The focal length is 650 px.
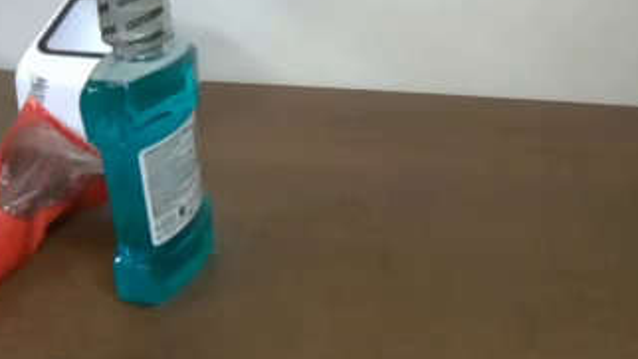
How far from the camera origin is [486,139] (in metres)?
0.541

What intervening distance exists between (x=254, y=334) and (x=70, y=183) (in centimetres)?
16.4

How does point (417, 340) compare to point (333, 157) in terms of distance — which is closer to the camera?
point (417, 340)

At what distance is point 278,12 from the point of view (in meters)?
0.609

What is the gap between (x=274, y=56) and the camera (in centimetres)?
63.2

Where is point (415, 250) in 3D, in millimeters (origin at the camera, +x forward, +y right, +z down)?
(409, 62, 45)

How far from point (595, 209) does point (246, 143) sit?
10.91 inches

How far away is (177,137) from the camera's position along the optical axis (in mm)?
332

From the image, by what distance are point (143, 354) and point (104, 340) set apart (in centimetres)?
2.5

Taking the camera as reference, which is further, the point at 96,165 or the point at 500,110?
the point at 500,110

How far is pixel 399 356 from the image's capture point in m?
0.332

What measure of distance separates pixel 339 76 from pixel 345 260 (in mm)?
276

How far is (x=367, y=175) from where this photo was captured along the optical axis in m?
0.492

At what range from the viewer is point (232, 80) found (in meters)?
0.651

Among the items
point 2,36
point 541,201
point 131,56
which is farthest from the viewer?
point 2,36

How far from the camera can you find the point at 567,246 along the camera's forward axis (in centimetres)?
41.0

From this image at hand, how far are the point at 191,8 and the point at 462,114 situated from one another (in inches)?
10.76

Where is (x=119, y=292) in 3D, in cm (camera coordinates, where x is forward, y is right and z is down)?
(36.7, -10.7, 6.2)

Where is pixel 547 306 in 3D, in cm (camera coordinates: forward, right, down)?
(36.1, 13.3, 7.4)

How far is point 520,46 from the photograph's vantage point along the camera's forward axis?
0.592 meters

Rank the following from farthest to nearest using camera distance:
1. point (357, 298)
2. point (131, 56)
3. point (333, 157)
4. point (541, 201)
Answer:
1. point (333, 157)
2. point (541, 201)
3. point (357, 298)
4. point (131, 56)

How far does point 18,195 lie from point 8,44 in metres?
0.311

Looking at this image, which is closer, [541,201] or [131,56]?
[131,56]
